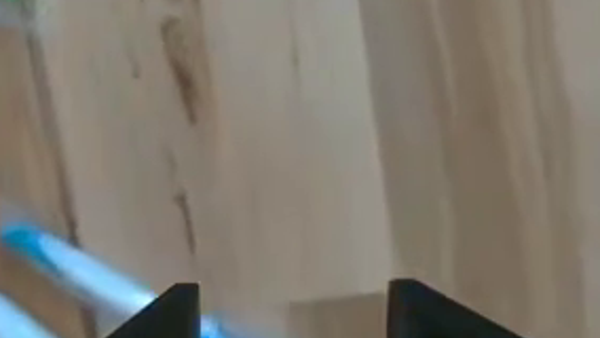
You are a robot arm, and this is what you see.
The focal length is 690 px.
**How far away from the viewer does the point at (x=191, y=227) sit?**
19.5 centimeters.

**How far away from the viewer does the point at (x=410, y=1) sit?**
19.6 centimeters.

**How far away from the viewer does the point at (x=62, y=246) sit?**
19.3 centimeters.

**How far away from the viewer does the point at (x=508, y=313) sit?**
19.6 centimeters.

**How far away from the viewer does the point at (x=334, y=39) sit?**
19.6 centimeters.

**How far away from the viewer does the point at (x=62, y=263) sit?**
19.3 centimeters.

